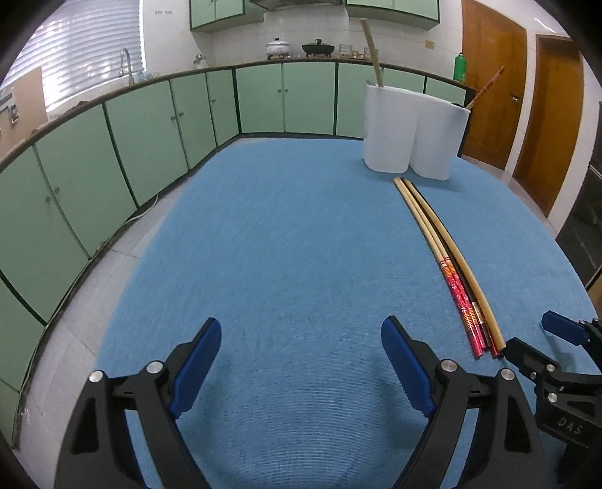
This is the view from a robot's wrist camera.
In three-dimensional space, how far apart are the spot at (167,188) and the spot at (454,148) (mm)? It comes to 1652mm.
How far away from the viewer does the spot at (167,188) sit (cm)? Its depth is about 138.1cm.
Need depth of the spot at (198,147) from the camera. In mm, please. Somewhere near 1471mm.
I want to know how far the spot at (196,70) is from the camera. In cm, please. Close to 114.4cm.
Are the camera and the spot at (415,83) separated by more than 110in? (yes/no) no
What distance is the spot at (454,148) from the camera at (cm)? Roughly 25.4cm from the viewpoint.
